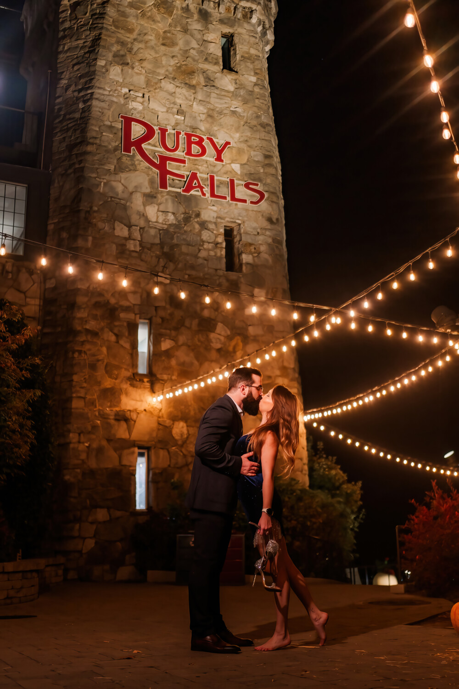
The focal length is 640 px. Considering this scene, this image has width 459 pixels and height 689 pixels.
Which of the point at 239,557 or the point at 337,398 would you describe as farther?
the point at 337,398

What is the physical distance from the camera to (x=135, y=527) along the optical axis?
1045 centimetres

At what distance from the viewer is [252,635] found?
4.54 meters

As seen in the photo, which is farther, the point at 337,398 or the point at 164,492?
the point at 337,398

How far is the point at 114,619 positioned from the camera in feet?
18.0

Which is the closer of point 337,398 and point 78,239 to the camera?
point 78,239

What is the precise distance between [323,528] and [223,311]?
14.3 ft

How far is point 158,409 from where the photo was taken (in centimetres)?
1120

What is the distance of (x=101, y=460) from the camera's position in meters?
10.5

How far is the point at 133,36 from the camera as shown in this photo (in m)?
12.2

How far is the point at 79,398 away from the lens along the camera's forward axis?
1045 cm

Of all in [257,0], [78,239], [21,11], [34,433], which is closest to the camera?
[34,433]

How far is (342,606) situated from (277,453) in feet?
11.1

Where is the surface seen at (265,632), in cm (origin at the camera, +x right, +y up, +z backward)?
(26, -212, -469)

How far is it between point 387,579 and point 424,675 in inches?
527

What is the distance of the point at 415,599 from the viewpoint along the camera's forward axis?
6.82m

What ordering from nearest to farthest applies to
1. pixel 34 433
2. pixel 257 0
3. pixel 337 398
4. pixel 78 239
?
pixel 34 433 < pixel 78 239 < pixel 257 0 < pixel 337 398

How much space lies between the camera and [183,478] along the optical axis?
11258 millimetres

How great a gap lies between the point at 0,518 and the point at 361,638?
5.22m

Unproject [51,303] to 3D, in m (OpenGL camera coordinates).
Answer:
(-3.08, 0.71, -10.99)

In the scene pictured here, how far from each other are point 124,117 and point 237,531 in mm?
7683

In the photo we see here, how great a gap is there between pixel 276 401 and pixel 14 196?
9.22m

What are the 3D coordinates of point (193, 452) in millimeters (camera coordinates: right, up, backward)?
(-673, -2020, -11875)
